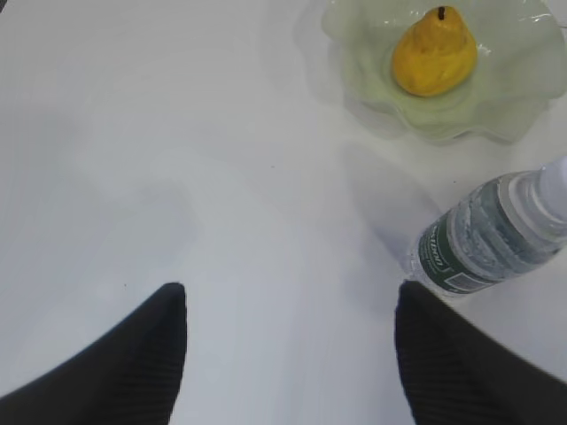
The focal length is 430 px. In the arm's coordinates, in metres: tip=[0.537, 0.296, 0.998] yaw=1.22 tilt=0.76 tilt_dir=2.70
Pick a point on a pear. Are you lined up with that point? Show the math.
Pear: pixel (434, 51)
Spot straight below the gripper: (260, 353)
Error right in the picture ~ 0.138 m
Error up in the picture ~ 0.242 m
Picture right, in the arm's axes = (cos(yaw), sin(yaw)) = (cos(1.22), sin(1.22)) = (0.344, 0.939)
Picture up, in the arm's axes = (-sin(yaw), cos(yaw)) = (-0.939, 0.344)
Move = error right * picture right + error up * picture up = 0.138 * (0.344, 0.939) + 0.242 * (-0.939, 0.344) = (-0.180, 0.213) m
Goal = tip + move = (0.537, 0.296) + (-0.180, 0.213) = (0.357, 0.509) m
Distance to move = sqrt((-0.180)**2 + 0.213**2) = 0.279 m
Lined up (within 0.02 m)? 0.279 >= 0.02, so no
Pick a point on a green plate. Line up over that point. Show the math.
Green plate: pixel (514, 97)
Spot straight below the gripper: (260, 353)
Error right in the picture ~ 0.231 m
Error up in the picture ~ 0.231 m
Picture right, in the arm's axes = (cos(yaw), sin(yaw)) = (cos(1.22), sin(1.22)) = (0.344, 0.939)
Picture up, in the arm's axes = (-sin(yaw), cos(yaw)) = (-0.939, 0.344)
Move = error right * picture right + error up * picture up = 0.231 * (0.344, 0.939) + 0.231 * (-0.939, 0.344) = (-0.137, 0.296) m
Goal = tip + move = (0.537, 0.296) + (-0.137, 0.296) = (0.400, 0.592) m
Distance to move = sqrt((-0.137)**2 + 0.296**2) = 0.326 m
Lined up before the move (within 0.02 m)? 0.326 >= 0.02, so no
